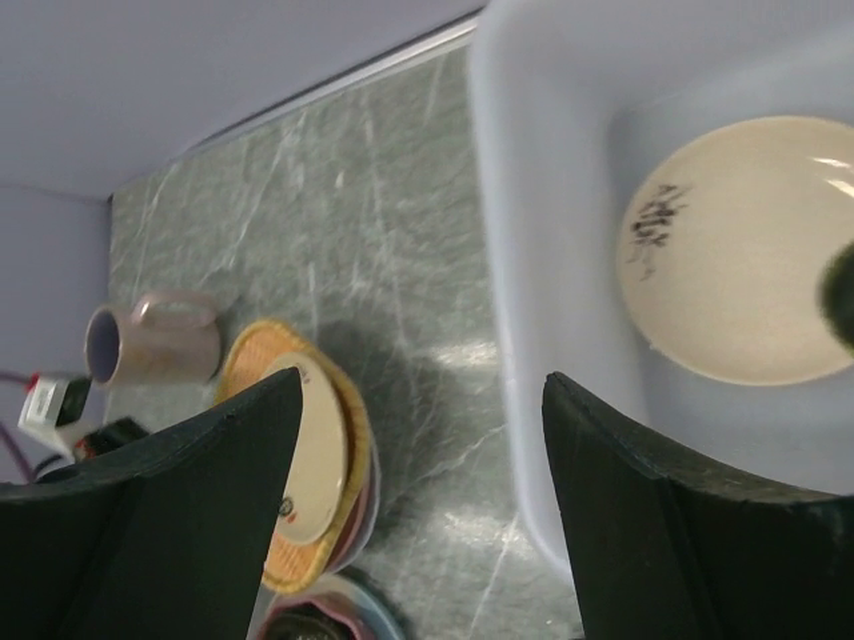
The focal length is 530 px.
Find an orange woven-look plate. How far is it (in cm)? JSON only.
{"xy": [291, 567], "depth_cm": 42.6}
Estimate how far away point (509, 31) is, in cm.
27.8
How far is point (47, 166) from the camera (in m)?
0.71
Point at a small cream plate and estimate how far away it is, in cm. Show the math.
Pixel: (318, 467)
Edge pixels: (302, 354), (315, 540)
Size in the image = sqrt((315 - 302)**2 + (540 - 354)**2) = 186 px
Real size ~ 14.3 cm
Distance = focal length * real size / size in the image = 530 * 14.3 / 186 = 40.7 cm
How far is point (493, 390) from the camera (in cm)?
40.7
